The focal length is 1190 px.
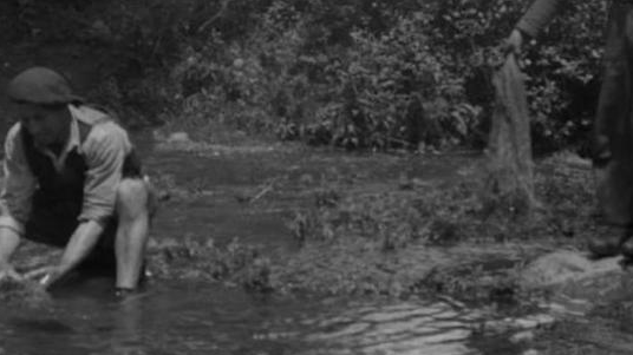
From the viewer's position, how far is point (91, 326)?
654 cm

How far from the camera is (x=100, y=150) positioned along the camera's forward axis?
22.5ft

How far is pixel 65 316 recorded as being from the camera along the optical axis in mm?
6727

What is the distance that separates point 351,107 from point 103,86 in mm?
5867

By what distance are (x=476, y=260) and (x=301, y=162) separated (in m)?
8.59

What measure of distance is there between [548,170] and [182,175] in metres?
4.92

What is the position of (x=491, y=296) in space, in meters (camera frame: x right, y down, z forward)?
(1.12, 0.76, 7.50)

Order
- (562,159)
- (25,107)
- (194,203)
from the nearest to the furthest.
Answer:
(25,107)
(194,203)
(562,159)

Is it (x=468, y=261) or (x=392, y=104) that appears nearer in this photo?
(x=468, y=261)

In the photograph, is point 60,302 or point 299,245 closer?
point 60,302

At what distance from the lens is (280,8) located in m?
25.0

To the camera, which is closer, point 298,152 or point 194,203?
point 194,203

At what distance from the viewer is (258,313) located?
7.10 meters

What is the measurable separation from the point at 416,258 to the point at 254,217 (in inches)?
110

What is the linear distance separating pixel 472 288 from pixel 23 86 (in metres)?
3.11

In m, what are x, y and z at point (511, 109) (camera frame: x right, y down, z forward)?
(1.54, -0.54, 9.28)

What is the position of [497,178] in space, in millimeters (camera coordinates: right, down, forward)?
(1600, 11, 10404)

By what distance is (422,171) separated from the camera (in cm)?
1601

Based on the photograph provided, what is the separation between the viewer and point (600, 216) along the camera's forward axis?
828cm

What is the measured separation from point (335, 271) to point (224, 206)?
4.10m

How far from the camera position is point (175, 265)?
8.73 meters

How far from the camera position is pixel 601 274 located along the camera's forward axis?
768 centimetres

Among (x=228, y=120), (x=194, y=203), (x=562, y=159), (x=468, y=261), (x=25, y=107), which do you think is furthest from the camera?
(x=228, y=120)
